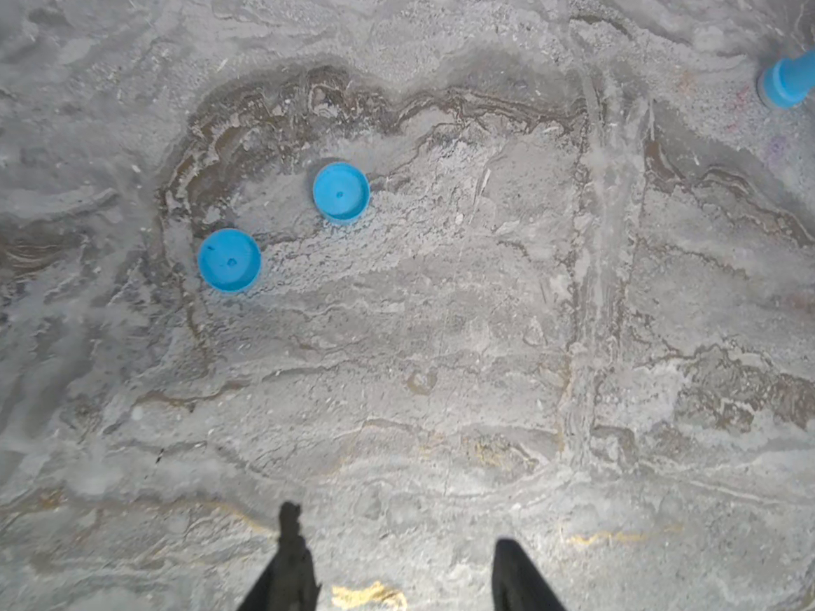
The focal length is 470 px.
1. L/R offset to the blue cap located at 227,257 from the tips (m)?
left 0.077
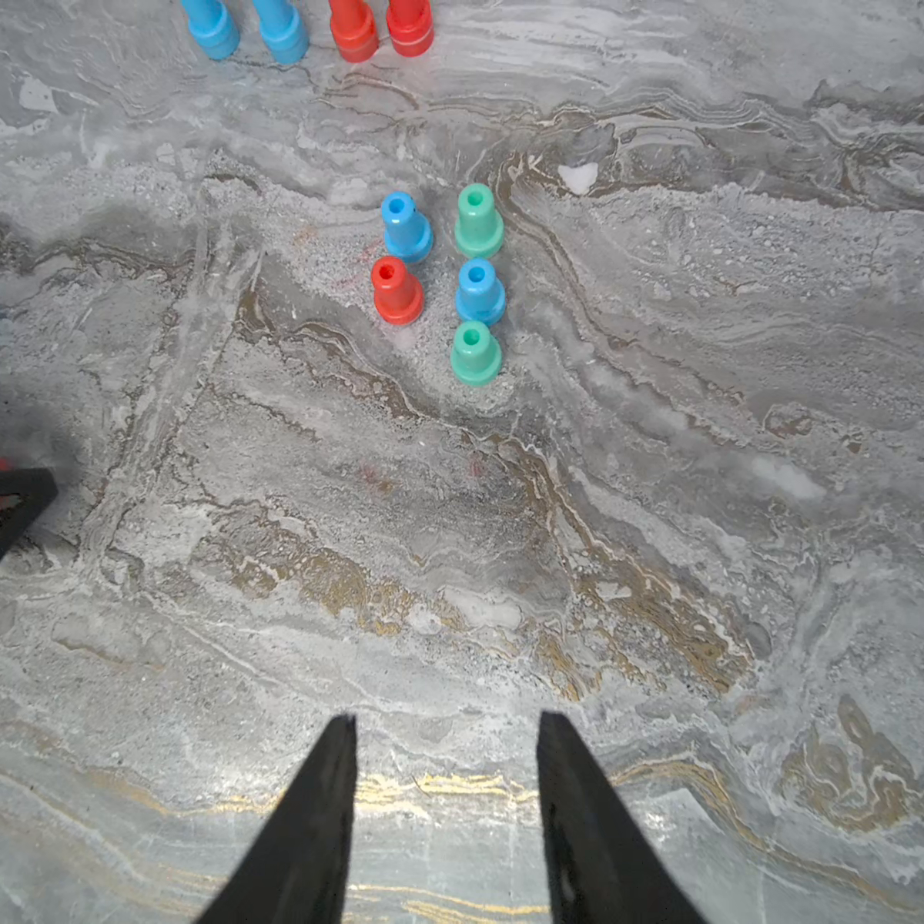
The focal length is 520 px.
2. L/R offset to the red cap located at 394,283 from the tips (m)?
left 0.030
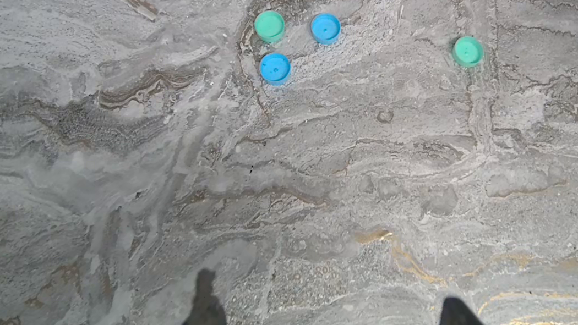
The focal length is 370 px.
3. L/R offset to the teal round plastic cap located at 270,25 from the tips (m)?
left 0.056
